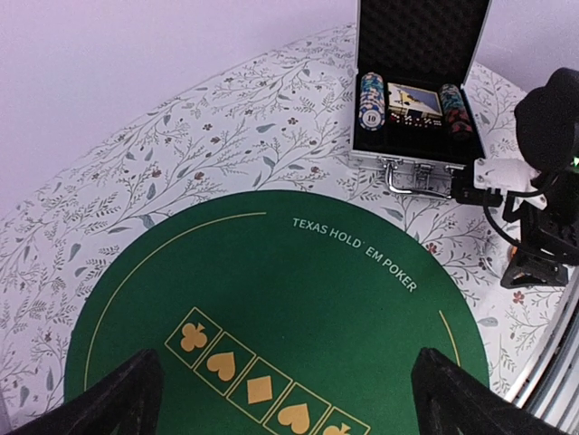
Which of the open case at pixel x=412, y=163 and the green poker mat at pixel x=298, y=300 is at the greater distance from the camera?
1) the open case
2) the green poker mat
1

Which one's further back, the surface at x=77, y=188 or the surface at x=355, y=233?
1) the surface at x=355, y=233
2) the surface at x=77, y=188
2

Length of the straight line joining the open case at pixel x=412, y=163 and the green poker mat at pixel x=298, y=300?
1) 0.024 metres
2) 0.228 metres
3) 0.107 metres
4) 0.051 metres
2

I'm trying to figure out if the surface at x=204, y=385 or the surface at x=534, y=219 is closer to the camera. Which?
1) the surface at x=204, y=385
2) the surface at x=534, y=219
2

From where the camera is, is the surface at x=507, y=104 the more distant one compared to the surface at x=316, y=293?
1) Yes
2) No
1

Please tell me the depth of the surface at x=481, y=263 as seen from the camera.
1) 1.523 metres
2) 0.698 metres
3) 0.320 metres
3

